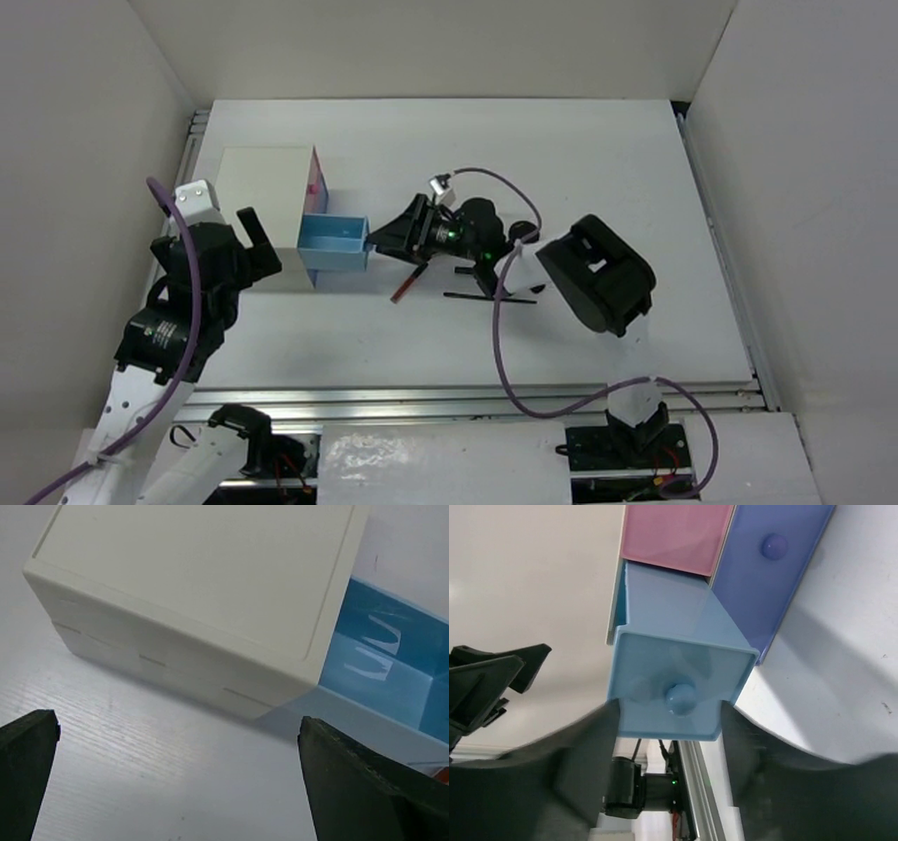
**distance camera the point at (311, 709)
1) 16cm
2) 29cm**
2

**Estimate depth: the box at (216, 522).
1) 25cm
2) 12cm**
1

**Tell me the distance from the viewpoint to the point at (164, 742).
1) 275cm
2) 142cm
3) 74cm
4) 38cm**
4

**How far is the point at (164, 742) from the box at (216, 522)?
1) 5cm
2) 37cm
3) 10cm
4) 20cm**
4

